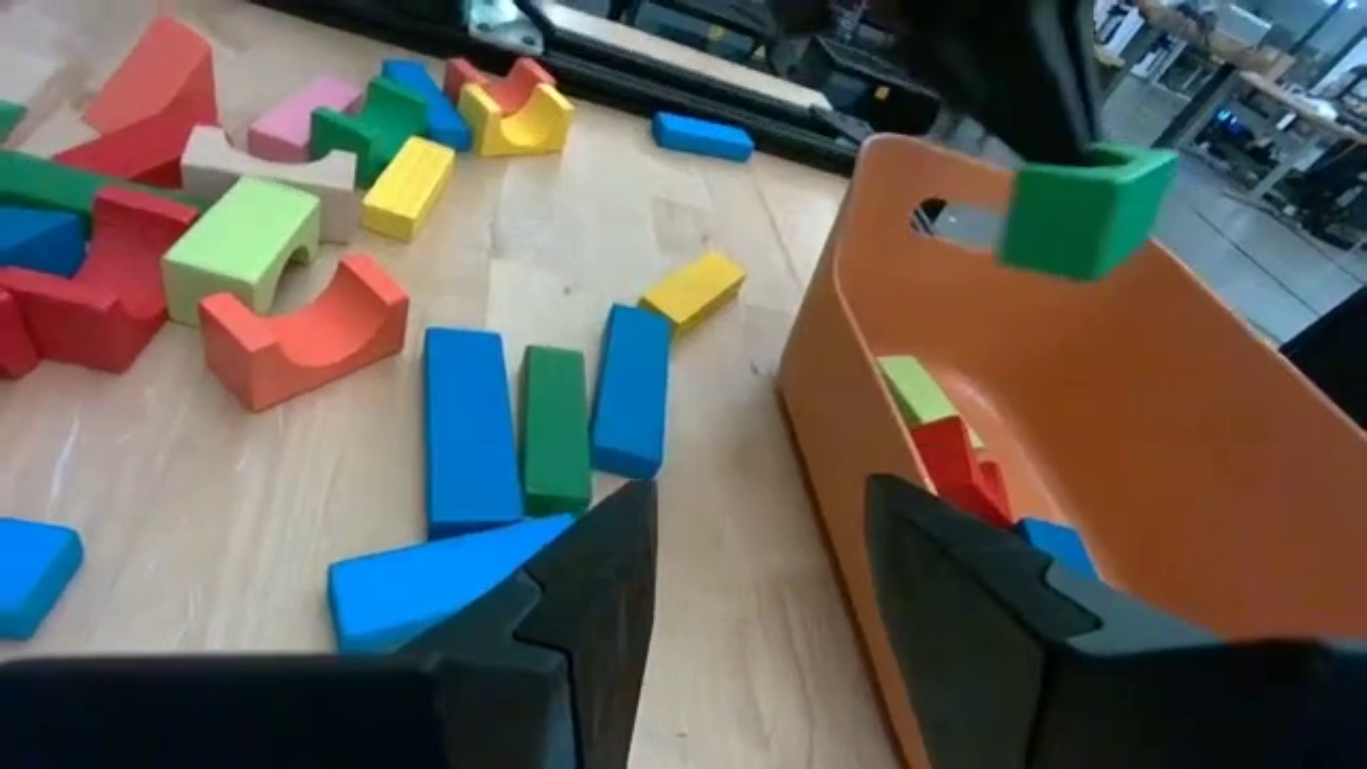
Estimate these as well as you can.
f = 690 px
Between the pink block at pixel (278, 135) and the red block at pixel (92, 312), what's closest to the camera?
the red block
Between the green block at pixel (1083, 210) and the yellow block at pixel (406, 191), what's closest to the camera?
the green block
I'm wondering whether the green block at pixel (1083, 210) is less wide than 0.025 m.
no
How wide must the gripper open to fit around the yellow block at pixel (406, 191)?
0.027 m
